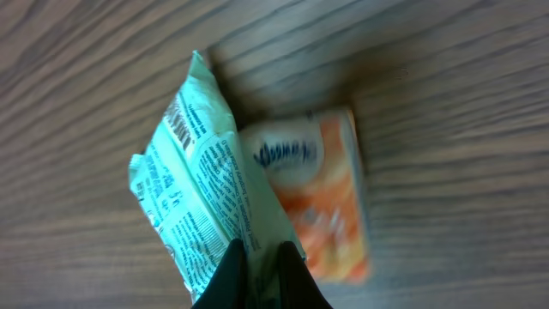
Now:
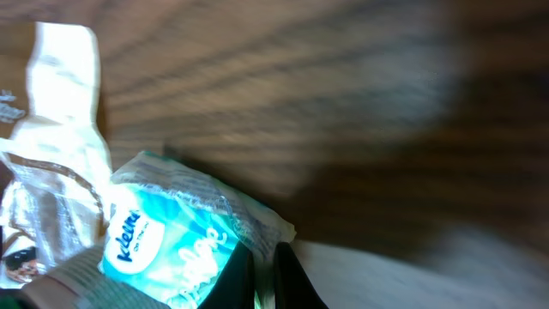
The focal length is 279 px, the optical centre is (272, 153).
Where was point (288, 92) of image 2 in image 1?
out of view
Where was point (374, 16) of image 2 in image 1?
out of view
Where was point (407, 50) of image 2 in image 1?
out of view
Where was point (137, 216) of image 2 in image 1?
out of view
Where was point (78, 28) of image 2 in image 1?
out of view
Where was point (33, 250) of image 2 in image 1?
out of view
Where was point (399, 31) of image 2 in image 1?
out of view
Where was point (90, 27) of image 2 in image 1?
out of view
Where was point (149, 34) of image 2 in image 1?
out of view
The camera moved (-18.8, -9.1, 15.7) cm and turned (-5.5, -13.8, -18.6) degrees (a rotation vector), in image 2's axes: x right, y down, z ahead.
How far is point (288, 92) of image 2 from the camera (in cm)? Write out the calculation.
Match in image 1: out of view, so can't triangulate
Depth by eye ~ 8.5 cm
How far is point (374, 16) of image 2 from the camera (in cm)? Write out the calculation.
Match in image 1: out of view, so can't triangulate
Depth by eye ~ 6.7 cm
